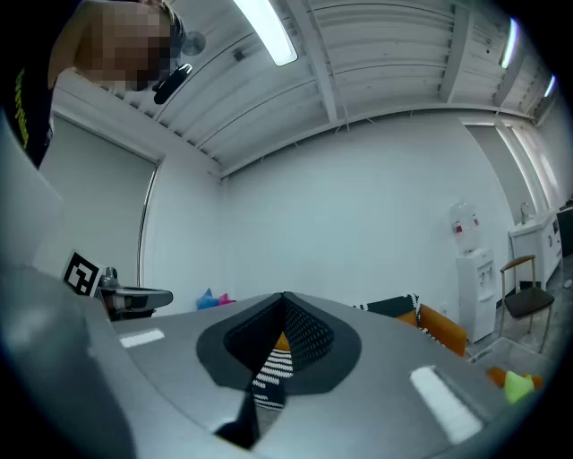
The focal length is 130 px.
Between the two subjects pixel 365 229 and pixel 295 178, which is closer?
pixel 365 229

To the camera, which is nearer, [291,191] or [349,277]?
[349,277]

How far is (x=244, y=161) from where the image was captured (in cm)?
183.6

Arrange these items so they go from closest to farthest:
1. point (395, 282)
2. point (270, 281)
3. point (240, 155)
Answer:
point (395, 282), point (270, 281), point (240, 155)

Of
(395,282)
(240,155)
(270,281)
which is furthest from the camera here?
(240,155)

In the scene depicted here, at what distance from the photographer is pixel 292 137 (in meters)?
1.547

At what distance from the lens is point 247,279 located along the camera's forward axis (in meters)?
1.620

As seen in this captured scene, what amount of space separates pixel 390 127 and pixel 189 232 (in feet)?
9.360

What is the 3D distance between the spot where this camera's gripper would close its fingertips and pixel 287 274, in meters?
1.402

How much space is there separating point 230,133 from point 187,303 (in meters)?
2.161

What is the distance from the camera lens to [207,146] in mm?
1619

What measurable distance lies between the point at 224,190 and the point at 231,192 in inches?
4.85

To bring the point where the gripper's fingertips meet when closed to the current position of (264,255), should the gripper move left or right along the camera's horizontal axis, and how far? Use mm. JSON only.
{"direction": "left", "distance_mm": 266}

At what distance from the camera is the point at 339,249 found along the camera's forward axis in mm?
1277

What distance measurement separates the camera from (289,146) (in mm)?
1787

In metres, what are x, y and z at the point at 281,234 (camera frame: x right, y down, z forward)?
(-0.066, 0.076, 1.557)

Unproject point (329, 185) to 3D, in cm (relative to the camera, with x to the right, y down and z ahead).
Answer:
(48.0, -48.1, 144.6)

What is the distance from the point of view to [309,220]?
1463mm

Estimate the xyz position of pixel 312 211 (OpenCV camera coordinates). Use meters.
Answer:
(0.283, -0.185, 1.466)

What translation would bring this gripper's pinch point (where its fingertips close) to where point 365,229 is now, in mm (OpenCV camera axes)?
(774, -41, 1107)

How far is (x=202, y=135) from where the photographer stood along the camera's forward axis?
4.712 feet

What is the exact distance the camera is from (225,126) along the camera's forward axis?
1.402 meters

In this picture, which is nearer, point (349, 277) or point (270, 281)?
point (349, 277)

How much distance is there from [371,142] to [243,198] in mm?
1871

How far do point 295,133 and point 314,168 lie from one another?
0.555 m

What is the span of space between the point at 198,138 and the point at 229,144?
1.483ft

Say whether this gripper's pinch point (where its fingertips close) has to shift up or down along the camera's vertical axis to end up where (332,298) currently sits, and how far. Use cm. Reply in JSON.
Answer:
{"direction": "down", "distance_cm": 64.4}
